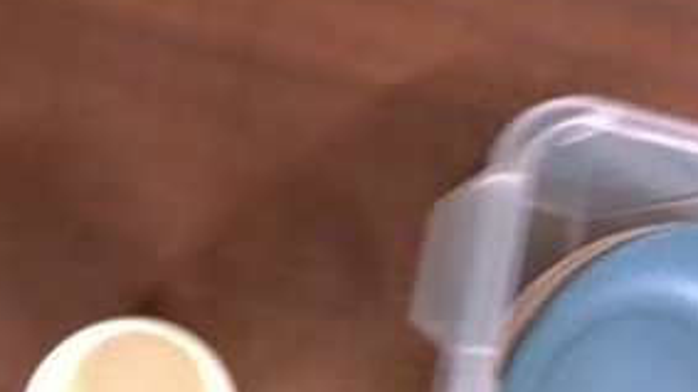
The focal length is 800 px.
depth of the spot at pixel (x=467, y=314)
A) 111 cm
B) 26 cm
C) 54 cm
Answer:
B)
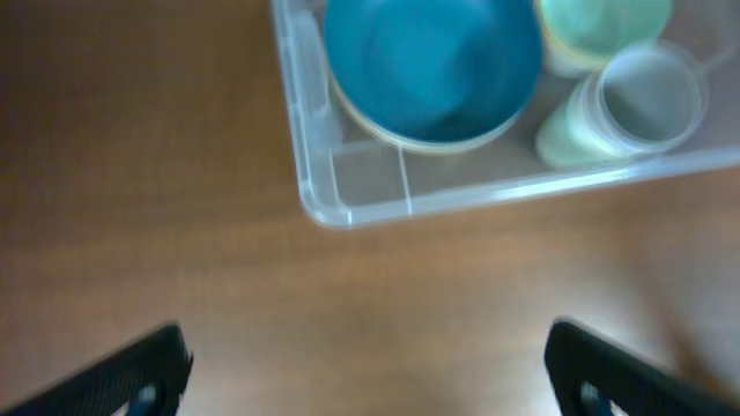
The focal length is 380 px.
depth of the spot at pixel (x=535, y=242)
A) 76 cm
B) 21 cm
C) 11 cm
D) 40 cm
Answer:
D)
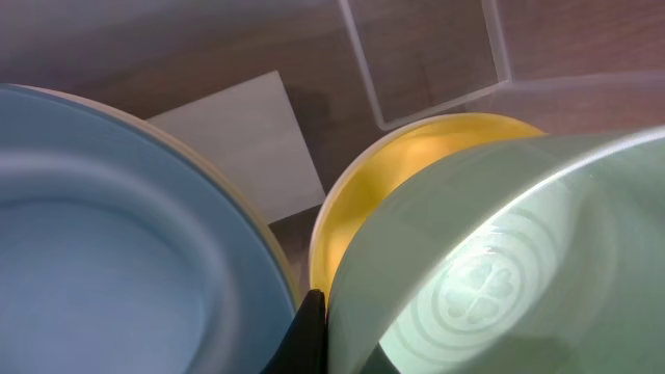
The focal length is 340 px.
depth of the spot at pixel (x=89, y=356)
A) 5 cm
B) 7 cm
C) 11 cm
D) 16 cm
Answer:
D)
